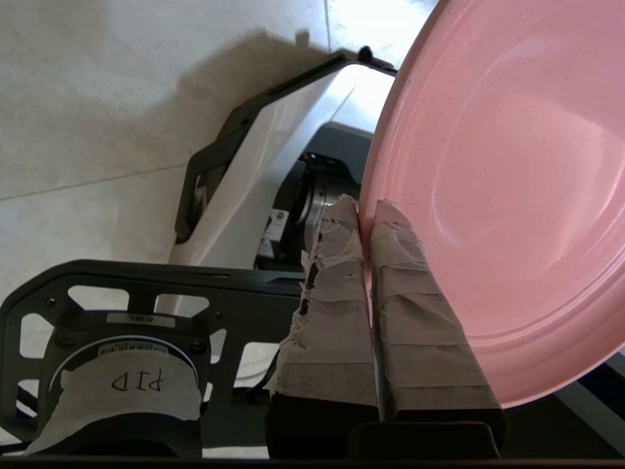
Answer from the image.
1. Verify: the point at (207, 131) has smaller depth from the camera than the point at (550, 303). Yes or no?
no
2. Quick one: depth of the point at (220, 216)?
67.3 centimetres
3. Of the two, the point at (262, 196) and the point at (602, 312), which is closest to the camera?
the point at (602, 312)
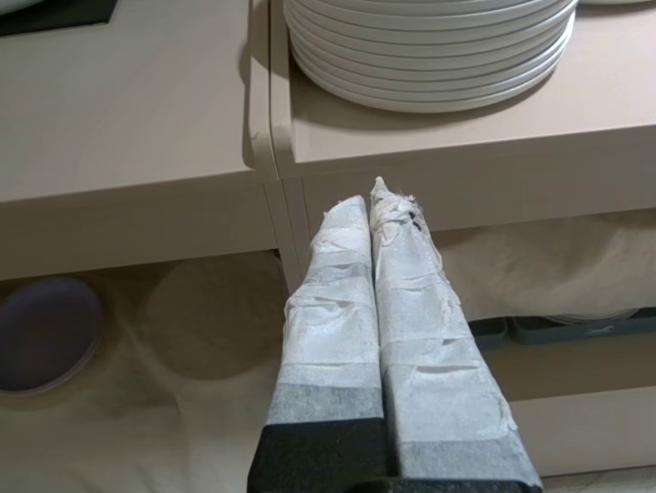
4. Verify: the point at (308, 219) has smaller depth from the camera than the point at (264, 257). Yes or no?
yes
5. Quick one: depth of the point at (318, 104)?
43.1 centimetres
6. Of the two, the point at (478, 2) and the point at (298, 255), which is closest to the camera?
the point at (478, 2)
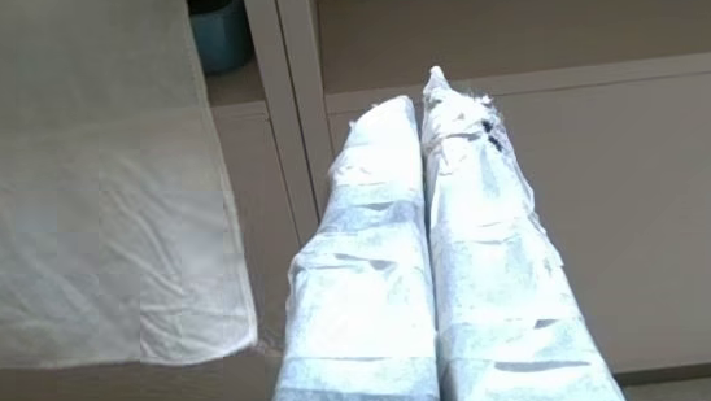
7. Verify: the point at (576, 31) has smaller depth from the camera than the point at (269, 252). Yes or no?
yes
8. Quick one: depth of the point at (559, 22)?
46.3 centimetres
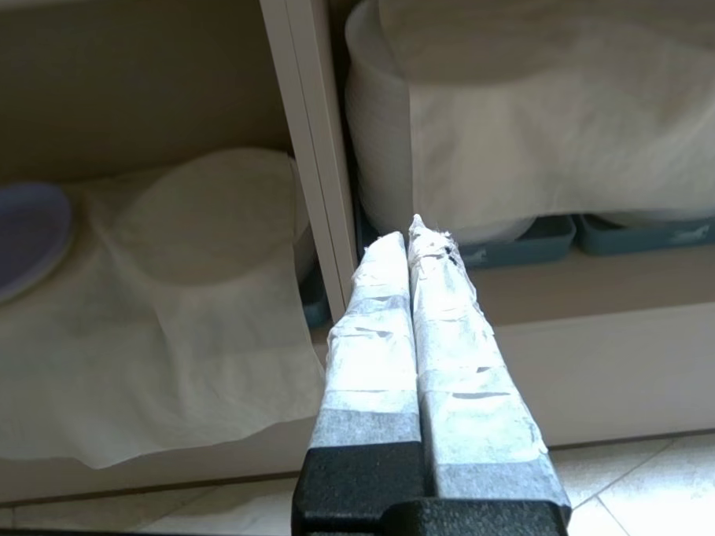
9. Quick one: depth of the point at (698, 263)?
58.5 centimetres
